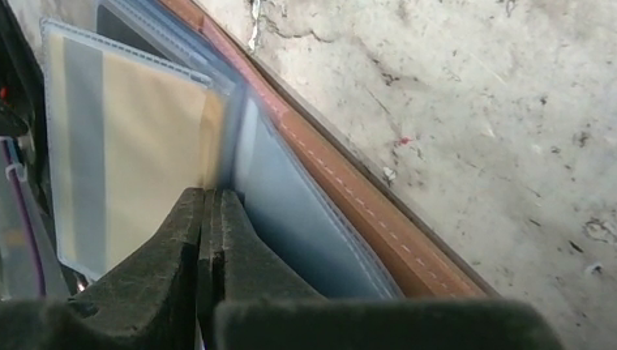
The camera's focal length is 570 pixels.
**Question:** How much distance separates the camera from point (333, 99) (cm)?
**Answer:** 11.1 cm.

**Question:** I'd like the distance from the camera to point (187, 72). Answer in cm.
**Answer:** 13.2 cm.

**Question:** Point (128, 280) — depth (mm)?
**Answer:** 83 mm.

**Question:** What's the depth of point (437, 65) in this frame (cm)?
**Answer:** 9.0 cm.

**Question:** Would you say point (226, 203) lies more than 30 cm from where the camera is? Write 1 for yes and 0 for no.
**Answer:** 0

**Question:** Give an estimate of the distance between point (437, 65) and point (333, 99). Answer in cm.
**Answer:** 2.6 cm.

